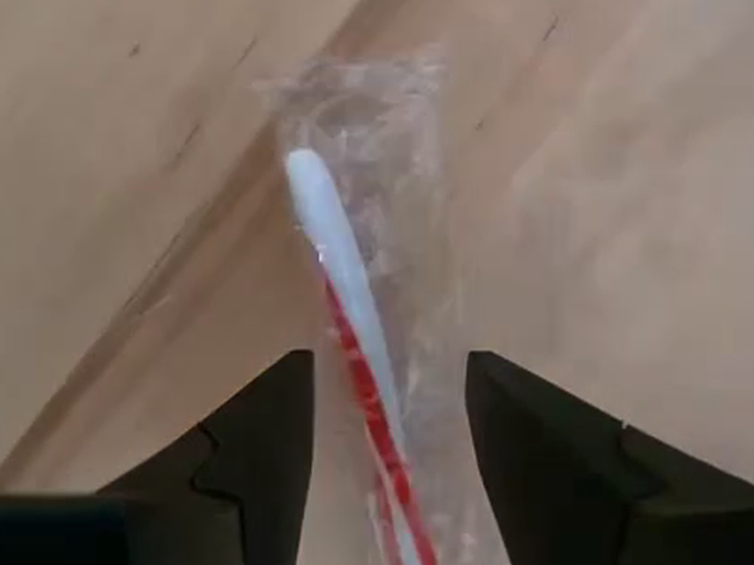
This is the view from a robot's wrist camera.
In the camera on the hand, the wrapped red-and-white toothbrush at (344, 291) is how much up or down from the gripper center line, in mm?
Answer: 14mm up
Quick one: lateral offset from the jaws to the wrapped red-and-white toothbrush at (344, 291), in mm?
Answer: 9mm to the left
If I'm looking through this camera, how far away is the wrapped red-and-white toothbrush at (344, 291)?
(a) 51mm
(b) 114mm
(c) 76mm
Answer: b
